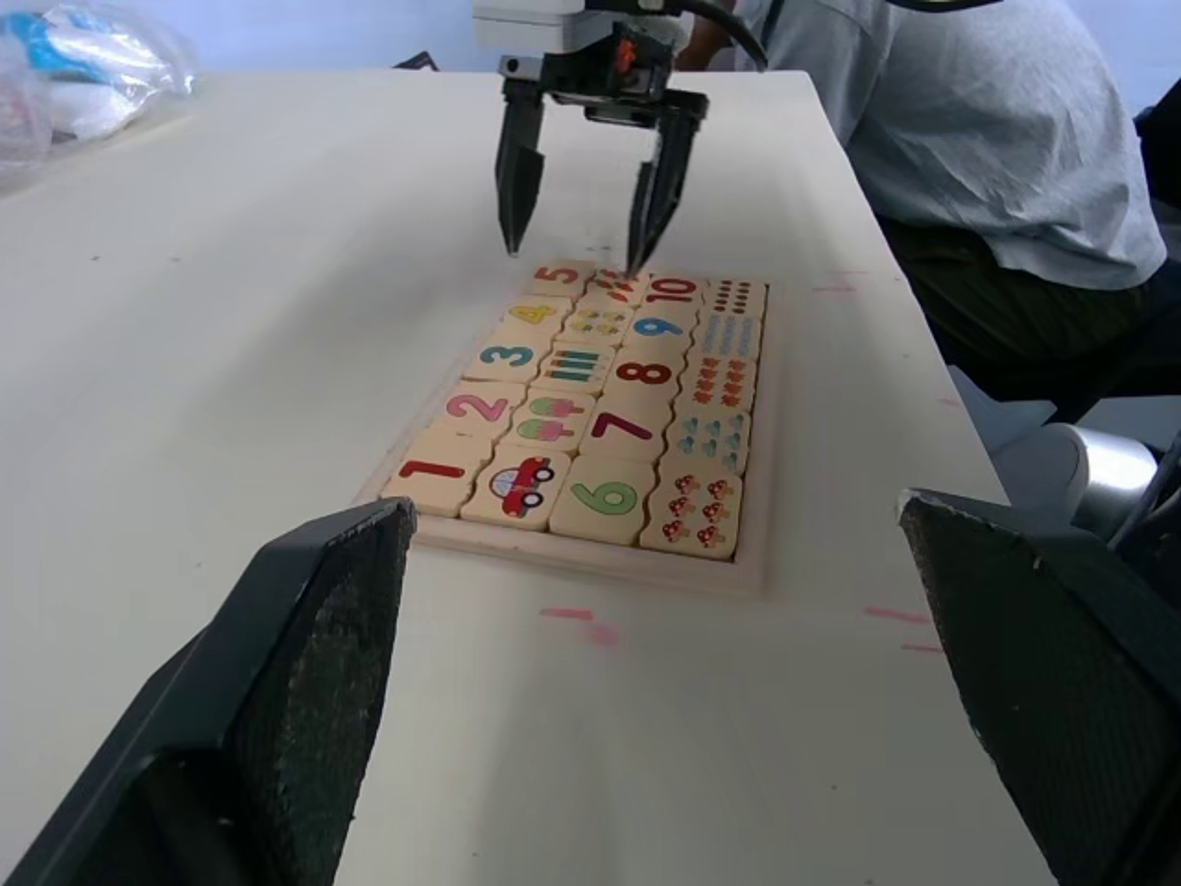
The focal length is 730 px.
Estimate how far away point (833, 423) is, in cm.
26.3
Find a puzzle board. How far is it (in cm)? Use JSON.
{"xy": [596, 438], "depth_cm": 25.3}
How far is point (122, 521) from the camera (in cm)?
22.7
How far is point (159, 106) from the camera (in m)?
0.601
